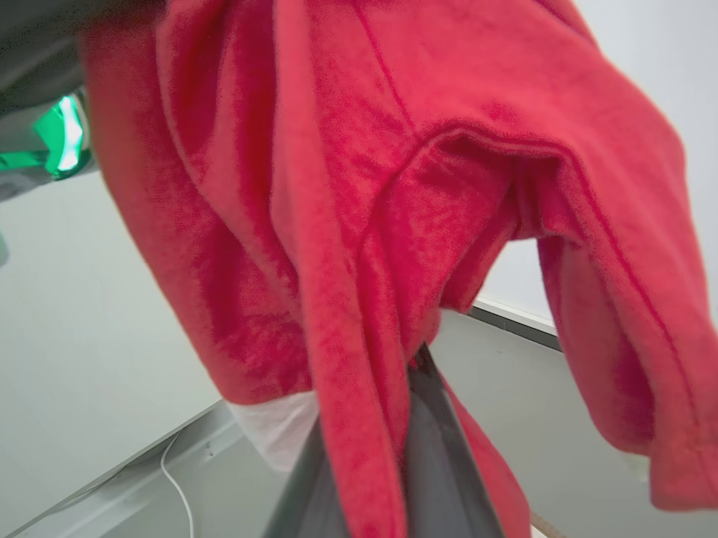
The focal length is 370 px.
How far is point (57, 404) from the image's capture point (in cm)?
53.2

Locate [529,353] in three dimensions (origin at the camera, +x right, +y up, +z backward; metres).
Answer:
(0.348, -0.176, -0.712)

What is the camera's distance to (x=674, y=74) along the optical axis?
0.39 metres

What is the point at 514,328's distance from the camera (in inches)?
30.30

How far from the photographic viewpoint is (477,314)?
83.9 centimetres

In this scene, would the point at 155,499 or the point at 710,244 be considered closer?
the point at 710,244

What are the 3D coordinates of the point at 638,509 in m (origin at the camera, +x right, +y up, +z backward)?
(0.364, -0.316, -0.427)

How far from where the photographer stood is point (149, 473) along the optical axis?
641mm

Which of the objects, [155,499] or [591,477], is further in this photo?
[155,499]

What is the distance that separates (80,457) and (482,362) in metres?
0.69

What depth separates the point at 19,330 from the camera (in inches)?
19.81

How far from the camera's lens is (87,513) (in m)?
0.60

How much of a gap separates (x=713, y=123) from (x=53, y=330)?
88.6 centimetres

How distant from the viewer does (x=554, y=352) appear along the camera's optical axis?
69.7 centimetres

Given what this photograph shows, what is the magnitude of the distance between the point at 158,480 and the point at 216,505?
0.14 meters

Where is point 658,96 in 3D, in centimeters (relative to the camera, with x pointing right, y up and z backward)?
(37.3, 21.6, -40.8)

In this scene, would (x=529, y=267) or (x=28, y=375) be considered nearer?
(x=28, y=375)

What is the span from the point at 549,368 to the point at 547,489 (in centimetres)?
23.9

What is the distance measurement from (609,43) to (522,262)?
1.258 feet

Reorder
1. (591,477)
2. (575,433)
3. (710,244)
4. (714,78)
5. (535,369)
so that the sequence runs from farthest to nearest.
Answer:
(535,369), (575,433), (591,477), (710,244), (714,78)

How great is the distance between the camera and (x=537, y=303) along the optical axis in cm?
70.2

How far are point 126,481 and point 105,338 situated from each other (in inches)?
10.71

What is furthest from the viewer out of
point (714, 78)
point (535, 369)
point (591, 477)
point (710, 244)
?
point (535, 369)
